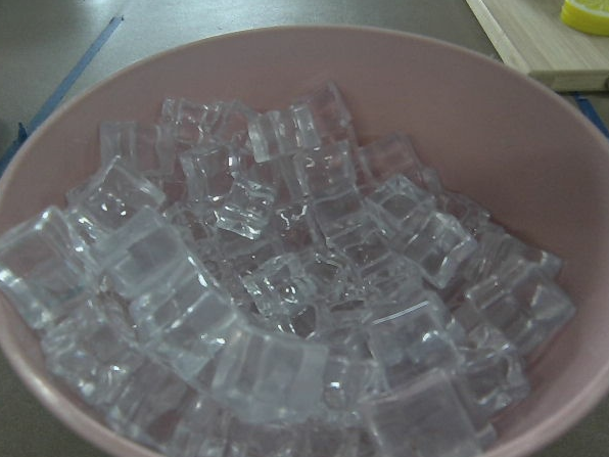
1. Can you tell how far pixel x=339, y=197 is from the camera (cm)? Answer in JSON.
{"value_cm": 20.9}
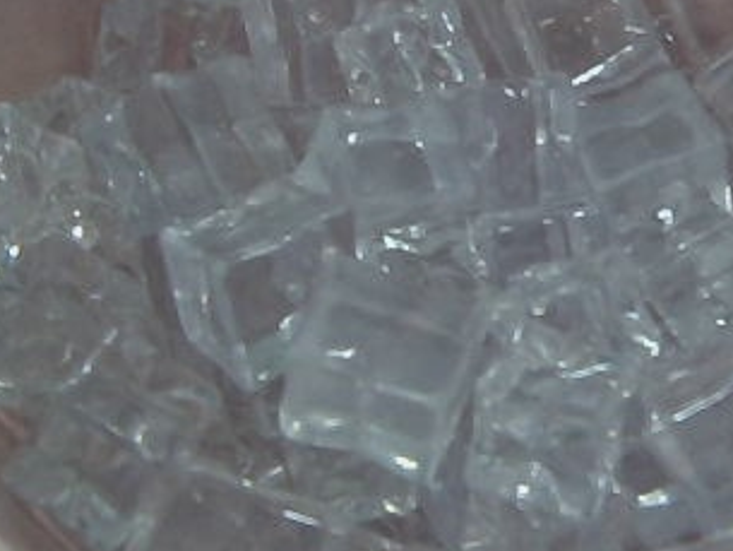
2. Can you tell how far pixel x=666, y=431 is from the camera (cm)? Answer in JSON.
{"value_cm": 15.6}
